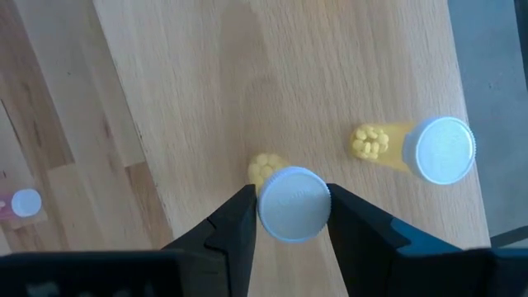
Query: If the white-capped yellow bottle at <426, 148> were spun around to face directly toward the pink bottle at <21, 205>, which side of the picture would it be facing, left or right? Return JSON.
Result: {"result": "left"}
Query: If a visual-servo error is the white-capped yellow bottle at <426, 148>'s pixel position minus the pink bottle at <21, 205>'s, does the x part of that error point right or left? Return JSON.
Result: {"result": "right"}
Query: Relative to the white-capped yellow bottle at <426, 148>, does the pink bottle at <21, 205> belong to the background or the foreground of the shot? Return JSON.
Result: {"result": "the background"}
Query: With only the camera's flash as light, would the pink bottle at <21, 205> receive more flash light than the white-capped yellow bottle at <426, 148>? Return JSON.
Result: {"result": "no"}
